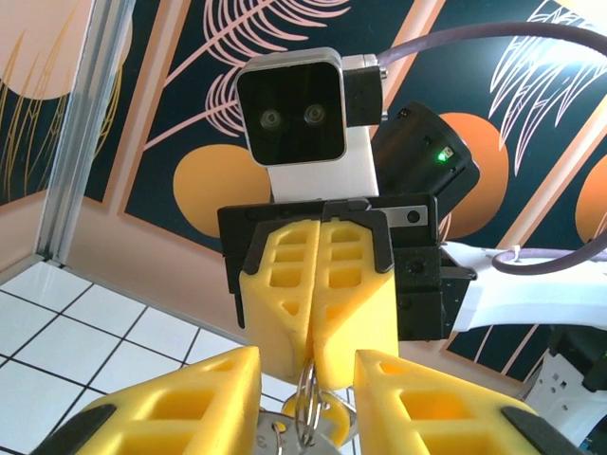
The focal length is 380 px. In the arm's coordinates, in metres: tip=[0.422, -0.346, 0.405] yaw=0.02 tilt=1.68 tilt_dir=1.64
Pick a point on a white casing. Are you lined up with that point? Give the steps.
White casing: pixel (572, 408)
Spot straight below the gripper: (295, 386)
Gap right in the image: about 0.350 m
Gap up in the image: about 0.223 m (as if seen from straight overhead; perspective puts the point's pixel below the landing spot)
Image right, in the arm's axes = (cos(yaw), sin(yaw)) = (cos(0.02), sin(0.02)) = (1.000, 0.020)
Image up, in the arm's axes = (-sin(yaw), cos(yaw)) = (-0.020, 1.000)
Move = gap right * image right + gap up * image up = 0.350 * (1.000, 0.020) + 0.223 * (-0.020, 1.000) = (0.346, 0.230) m
Target = tip + move = (0.422, -0.346) + (0.346, 0.230) = (0.768, -0.116) m
Distance to move = sqrt(0.346^2 + 0.230^2) = 0.415 m
Lined up (within 0.02 m)? 0.415 >= 0.02, so no
